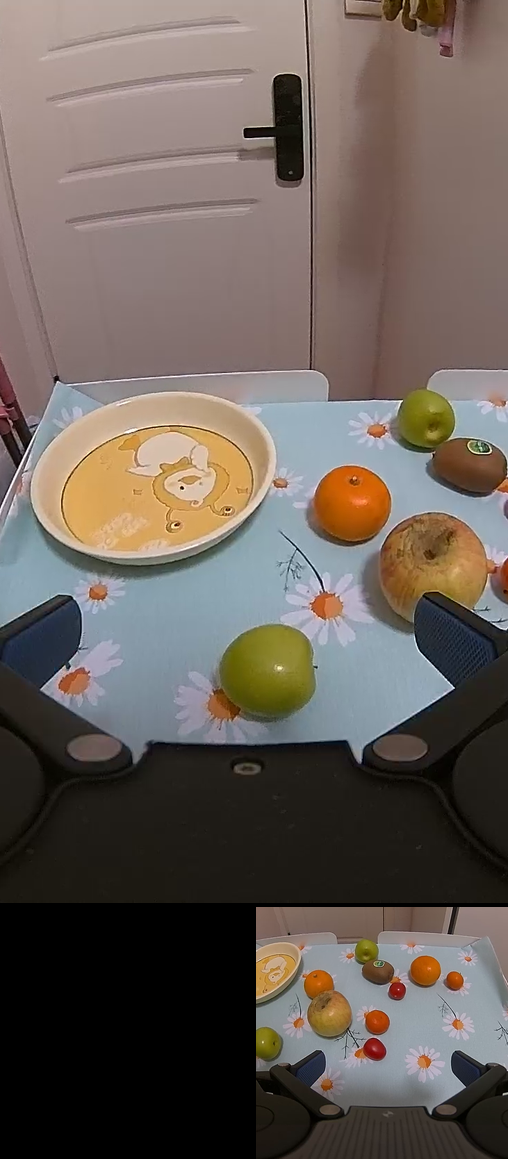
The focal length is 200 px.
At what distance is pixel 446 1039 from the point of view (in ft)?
1.06

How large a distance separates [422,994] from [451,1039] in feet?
0.35

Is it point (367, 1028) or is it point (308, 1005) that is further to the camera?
point (308, 1005)

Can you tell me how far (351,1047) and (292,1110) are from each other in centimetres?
26.2

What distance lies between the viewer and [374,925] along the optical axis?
127.1 centimetres

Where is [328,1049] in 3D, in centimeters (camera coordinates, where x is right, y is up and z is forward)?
(-8.6, -2.9, 31.6)

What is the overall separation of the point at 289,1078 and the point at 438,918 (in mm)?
605

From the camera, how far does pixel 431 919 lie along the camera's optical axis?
2.044ft

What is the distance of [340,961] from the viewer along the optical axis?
0.43m

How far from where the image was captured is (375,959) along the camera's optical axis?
40.9 centimetres

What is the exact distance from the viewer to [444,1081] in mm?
286

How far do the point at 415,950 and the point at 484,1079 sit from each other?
428mm

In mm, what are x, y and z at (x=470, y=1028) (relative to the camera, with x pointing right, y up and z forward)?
(158, 4, 332)

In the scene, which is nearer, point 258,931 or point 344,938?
point 258,931

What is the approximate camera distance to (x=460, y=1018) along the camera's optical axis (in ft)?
1.13

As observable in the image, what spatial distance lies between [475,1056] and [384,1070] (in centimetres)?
15.1

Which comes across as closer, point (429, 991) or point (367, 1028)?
point (367, 1028)

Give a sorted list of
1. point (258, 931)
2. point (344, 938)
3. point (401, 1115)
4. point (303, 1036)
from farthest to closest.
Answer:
point (344, 938), point (258, 931), point (303, 1036), point (401, 1115)

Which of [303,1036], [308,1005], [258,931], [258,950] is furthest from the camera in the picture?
[258,931]

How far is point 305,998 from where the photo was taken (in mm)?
373

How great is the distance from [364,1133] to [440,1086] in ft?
0.83

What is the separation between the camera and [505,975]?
616 mm

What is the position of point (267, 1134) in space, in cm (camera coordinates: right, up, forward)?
(-3.2, -3.1, 4.5)
